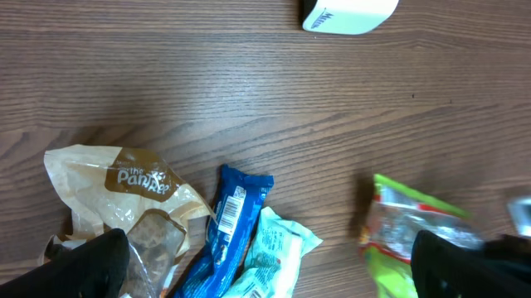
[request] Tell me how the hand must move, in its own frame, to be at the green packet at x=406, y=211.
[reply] Measured from the fingertips in gripper coordinates, the green packet at x=406, y=211 lies 0.165 m to the right, 0.131 m down and 0.180 m forward.
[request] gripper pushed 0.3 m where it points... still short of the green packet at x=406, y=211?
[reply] no
